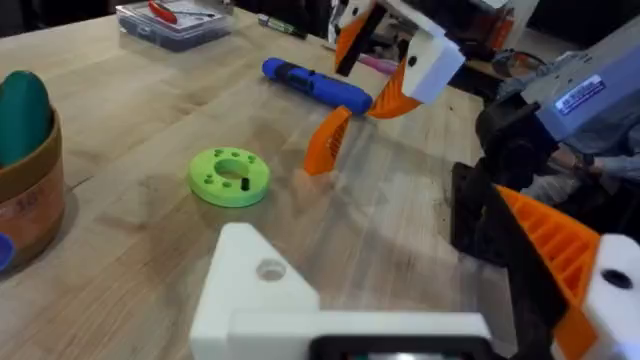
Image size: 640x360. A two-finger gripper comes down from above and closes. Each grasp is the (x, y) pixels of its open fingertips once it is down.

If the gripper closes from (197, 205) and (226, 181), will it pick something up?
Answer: Yes

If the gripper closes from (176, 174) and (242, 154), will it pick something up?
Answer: No

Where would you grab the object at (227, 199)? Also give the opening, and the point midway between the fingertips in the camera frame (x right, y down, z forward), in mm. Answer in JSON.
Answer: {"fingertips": [[204, 203], [271, 178]], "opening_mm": 90, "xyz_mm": [-85, 7, 404]}

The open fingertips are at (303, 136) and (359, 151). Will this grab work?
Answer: No

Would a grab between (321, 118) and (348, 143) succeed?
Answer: Yes

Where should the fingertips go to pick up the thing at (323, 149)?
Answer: [[303, 126], [361, 138]]

